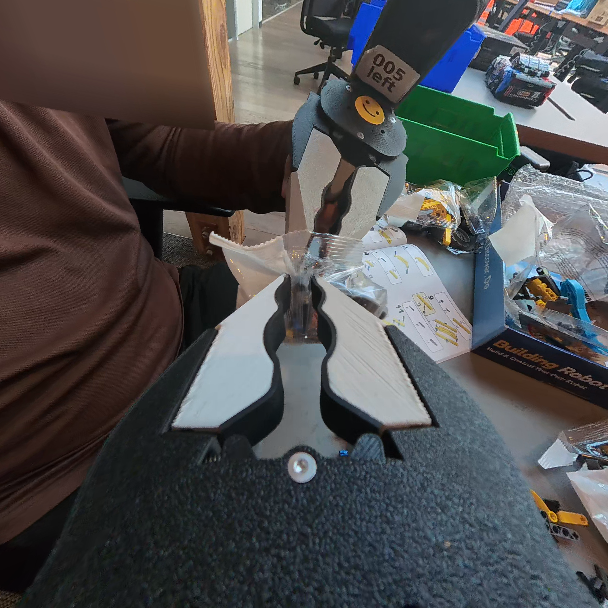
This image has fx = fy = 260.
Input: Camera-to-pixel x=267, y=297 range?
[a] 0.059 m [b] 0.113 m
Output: b
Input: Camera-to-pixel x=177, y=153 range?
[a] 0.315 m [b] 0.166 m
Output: a
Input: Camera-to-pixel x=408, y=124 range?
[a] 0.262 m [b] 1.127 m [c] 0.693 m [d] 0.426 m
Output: d
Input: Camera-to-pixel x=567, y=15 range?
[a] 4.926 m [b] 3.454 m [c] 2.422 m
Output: c
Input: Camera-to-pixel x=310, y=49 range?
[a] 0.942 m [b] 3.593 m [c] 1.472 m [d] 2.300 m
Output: b
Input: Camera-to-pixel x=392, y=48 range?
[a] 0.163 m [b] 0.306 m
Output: a
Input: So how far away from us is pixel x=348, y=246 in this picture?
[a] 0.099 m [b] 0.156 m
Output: b
